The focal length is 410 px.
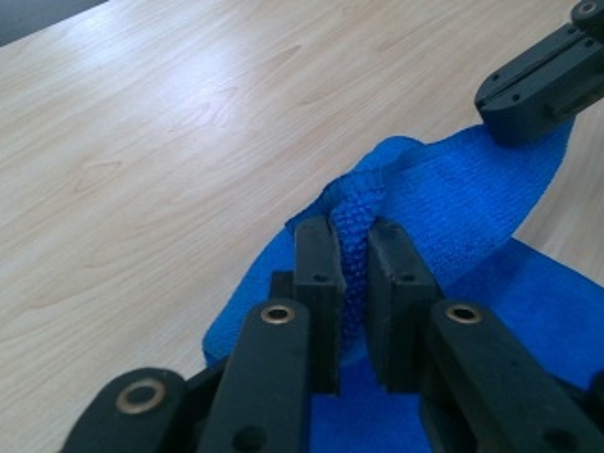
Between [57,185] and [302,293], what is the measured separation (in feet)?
0.738

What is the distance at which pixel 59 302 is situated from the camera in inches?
7.79

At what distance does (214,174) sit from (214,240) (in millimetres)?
48

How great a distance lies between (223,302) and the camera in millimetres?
197

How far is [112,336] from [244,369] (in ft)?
0.509

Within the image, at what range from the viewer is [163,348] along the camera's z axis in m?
0.184

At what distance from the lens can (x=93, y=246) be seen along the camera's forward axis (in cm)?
21.7

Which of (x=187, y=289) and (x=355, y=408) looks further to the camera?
(x=187, y=289)

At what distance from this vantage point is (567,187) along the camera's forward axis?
0.239 m

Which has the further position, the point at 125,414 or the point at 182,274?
the point at 182,274

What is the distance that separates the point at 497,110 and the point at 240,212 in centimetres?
13.8

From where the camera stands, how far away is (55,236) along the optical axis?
0.221 meters

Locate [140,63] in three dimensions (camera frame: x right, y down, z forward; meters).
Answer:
(-0.125, -0.127, 0.318)

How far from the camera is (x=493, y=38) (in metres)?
0.335

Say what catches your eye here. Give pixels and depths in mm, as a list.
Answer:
- cloth (459, 199): 131 mm

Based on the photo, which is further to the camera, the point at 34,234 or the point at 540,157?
the point at 34,234

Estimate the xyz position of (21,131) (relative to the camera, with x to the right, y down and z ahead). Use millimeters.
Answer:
(-186, -63, 271)

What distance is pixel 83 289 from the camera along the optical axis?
20.2 centimetres
